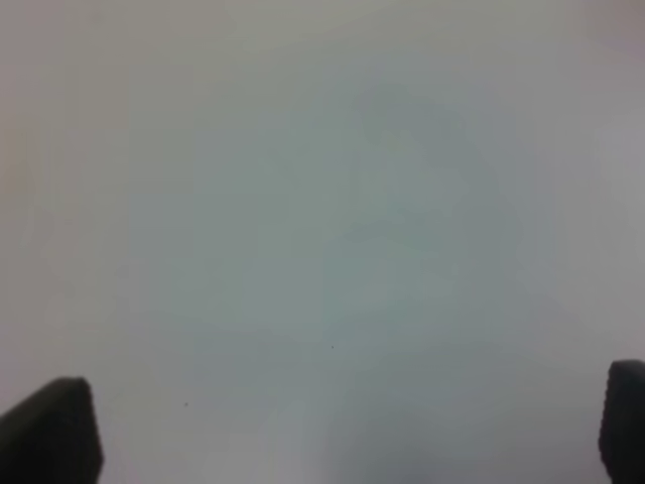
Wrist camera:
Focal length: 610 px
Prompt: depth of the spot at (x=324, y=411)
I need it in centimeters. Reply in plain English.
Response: Looking through the camera, the spot at (x=324, y=411) is about 34 centimeters away.

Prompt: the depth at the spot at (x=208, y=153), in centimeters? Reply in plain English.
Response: The camera sees the spot at (x=208, y=153) at a depth of 42 centimeters.

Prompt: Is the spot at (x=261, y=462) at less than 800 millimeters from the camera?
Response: yes

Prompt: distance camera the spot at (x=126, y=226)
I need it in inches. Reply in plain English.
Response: The range from the camera to the spot at (x=126, y=226) is 16 inches.

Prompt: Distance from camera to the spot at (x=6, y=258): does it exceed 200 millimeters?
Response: yes

